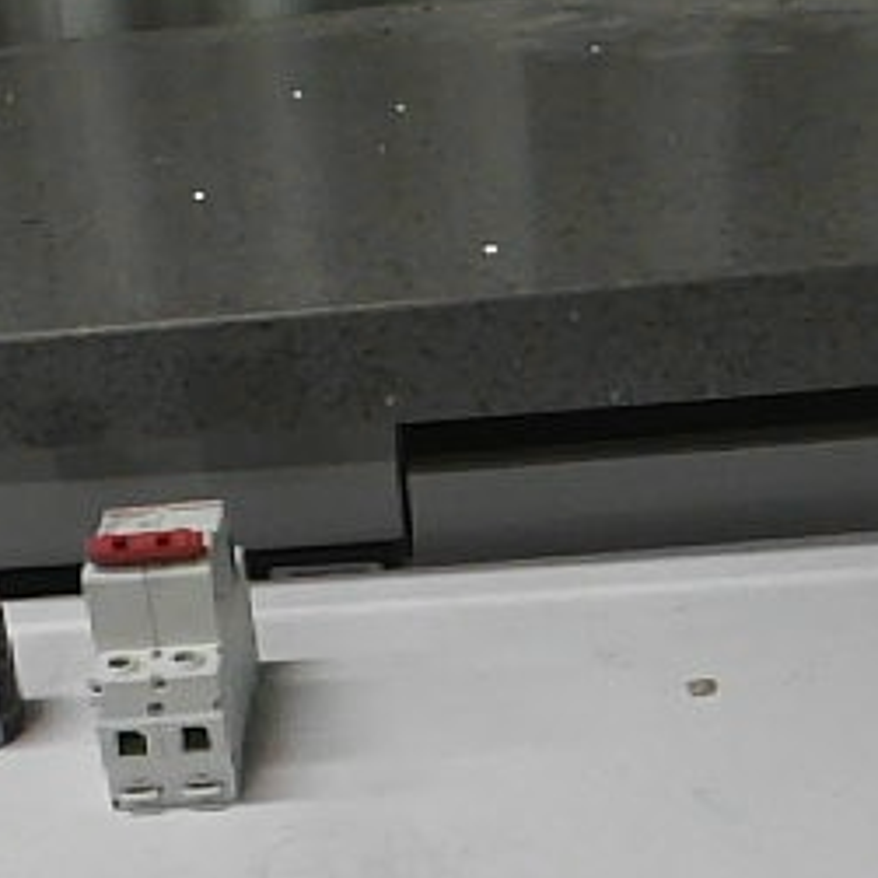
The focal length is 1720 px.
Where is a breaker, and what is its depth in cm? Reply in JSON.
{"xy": [166, 589], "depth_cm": 45.3}
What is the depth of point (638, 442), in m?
0.569
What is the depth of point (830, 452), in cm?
55.8
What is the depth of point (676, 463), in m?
0.563
